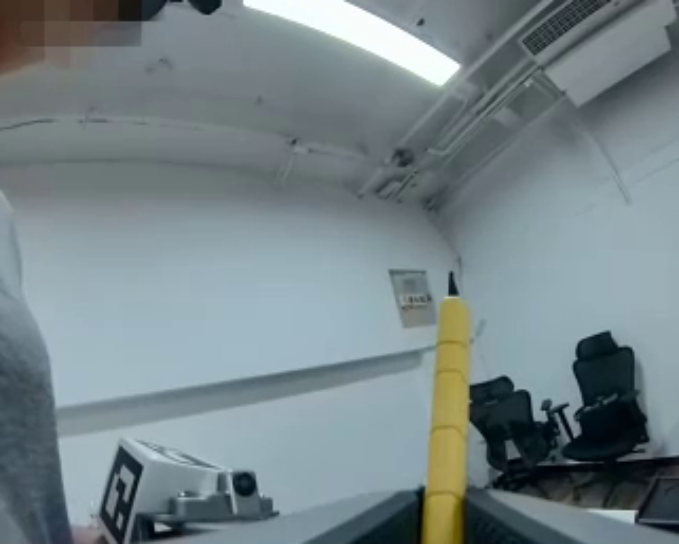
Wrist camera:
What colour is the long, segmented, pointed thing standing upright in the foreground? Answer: Yellow with a black tip
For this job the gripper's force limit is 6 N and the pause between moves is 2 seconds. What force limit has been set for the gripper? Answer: 6 N
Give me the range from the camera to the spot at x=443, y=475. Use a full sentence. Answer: Measured from the camera, the spot at x=443, y=475 is 0.1 m away.
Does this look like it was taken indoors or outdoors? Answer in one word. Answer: Indoors
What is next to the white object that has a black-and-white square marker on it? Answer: A grey device with a round black lens is next to it.
